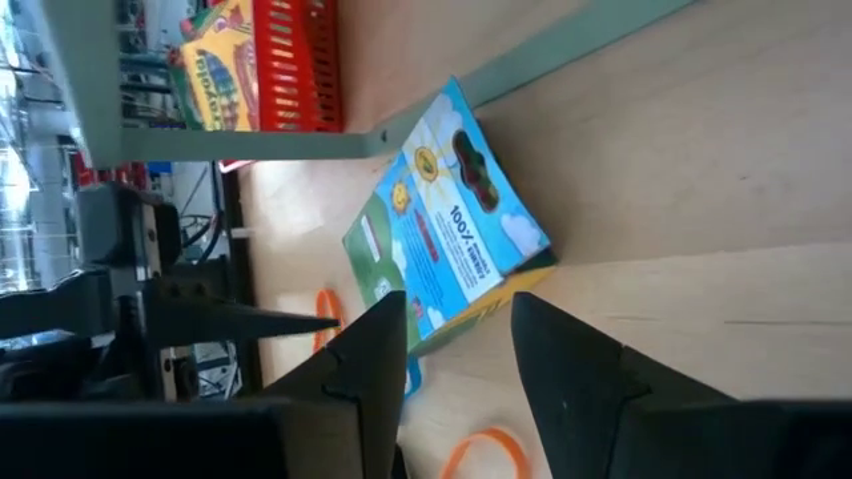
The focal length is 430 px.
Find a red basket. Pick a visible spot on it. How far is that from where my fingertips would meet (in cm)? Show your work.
Where the fingertips would meet: at (466, 310), depth ~ 10.9 cm
Red basket: at (294, 21), depth ~ 29.4 cm
Forward = object depth - fingertip depth = 29.4 - 10.9 = 18.5 cm
Right of the fingertips ~ -9.9 cm
Down from the fingertips ~ -16.6 cm
Total distance = sqrt(forward**2 + right**2 + down**2) = sqrt(18.5**2 + (-9.9)**2 + (-16.6)**2) = 26.8 cm
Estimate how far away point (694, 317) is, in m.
0.12
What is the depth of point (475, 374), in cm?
19.9
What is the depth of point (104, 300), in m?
0.19
